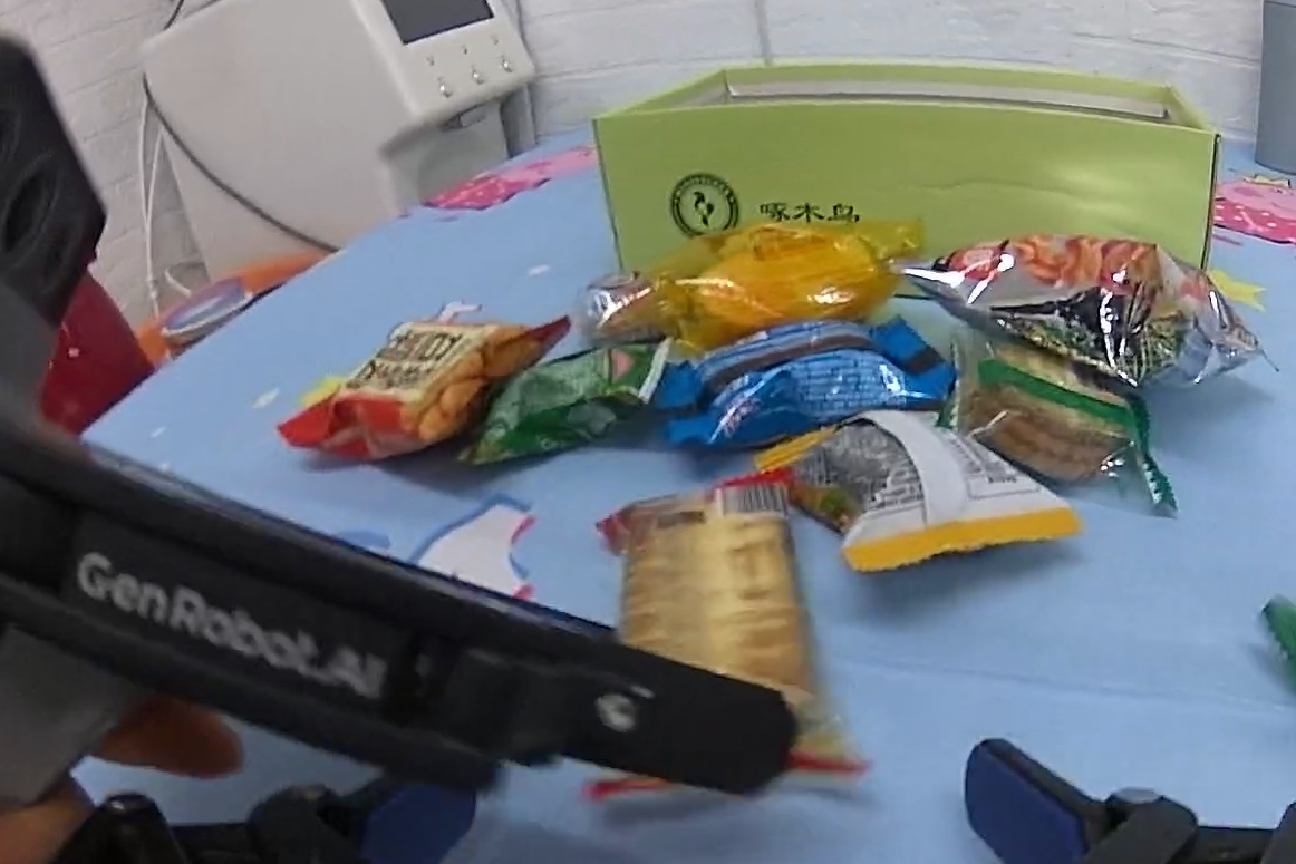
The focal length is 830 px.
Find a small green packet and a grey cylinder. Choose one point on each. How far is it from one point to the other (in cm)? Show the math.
Small green packet: pixel (555, 406), depth ≈ 28.0 cm
Grey cylinder: pixel (1294, 34), depth ≈ 49.2 cm
Offset across the image ≈ 67.2 cm
Depth offset = 49.2 - 28.0 = 21.2 cm
Straight-line distance = √(offset across the image² + depth offset²) = √(67.2² + 21.2²) = 70.5 cm
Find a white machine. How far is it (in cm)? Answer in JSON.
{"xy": [339, 89], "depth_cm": 69.6}
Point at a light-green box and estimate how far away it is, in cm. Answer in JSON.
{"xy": [984, 154], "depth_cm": 31.1}
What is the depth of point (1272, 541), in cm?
21.8
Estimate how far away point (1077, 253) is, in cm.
24.8
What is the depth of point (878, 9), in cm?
71.0
